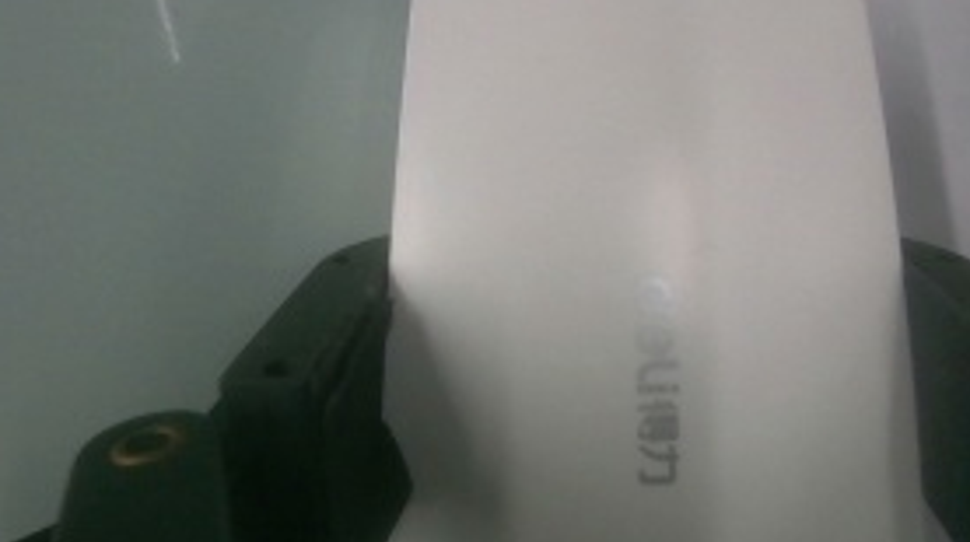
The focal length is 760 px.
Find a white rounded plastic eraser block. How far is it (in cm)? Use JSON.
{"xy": [649, 393], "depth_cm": 7.4}
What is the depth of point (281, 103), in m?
0.20
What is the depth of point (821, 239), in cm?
8.0
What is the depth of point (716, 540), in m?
0.07
